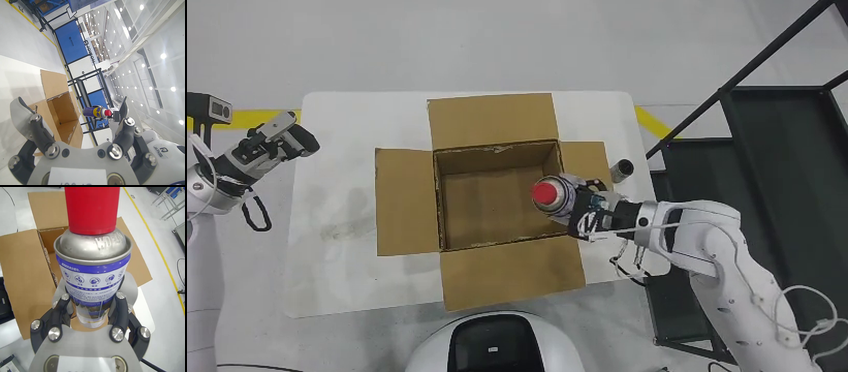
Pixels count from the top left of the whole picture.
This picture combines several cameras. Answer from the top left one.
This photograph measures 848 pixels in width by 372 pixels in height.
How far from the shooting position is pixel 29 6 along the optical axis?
166.3cm

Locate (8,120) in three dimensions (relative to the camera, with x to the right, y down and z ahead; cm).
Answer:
(-32.3, 10.8, 27.5)

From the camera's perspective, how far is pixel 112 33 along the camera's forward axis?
16.741ft

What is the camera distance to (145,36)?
3.94m

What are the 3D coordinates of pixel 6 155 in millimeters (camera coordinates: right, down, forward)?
(-287, 212, 226)

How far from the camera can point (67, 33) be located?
319.5 cm

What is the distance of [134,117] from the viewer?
96 mm

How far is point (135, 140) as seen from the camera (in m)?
0.08

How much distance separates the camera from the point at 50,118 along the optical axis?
0.30 meters

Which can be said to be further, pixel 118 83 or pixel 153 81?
pixel 118 83

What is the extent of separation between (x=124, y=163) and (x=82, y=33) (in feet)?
13.05

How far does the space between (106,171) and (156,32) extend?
5.67 m

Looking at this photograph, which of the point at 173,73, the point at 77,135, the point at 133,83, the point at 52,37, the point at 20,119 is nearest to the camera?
the point at 20,119

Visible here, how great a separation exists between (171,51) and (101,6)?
3.49 metres

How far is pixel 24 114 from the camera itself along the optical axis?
77mm

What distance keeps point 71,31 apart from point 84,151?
4050mm

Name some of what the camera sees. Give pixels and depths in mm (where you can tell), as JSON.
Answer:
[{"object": "cardboard box", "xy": [59, 108], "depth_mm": 624}, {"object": "spray can", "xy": [93, 112]}]

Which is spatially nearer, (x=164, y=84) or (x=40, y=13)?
(x=40, y=13)
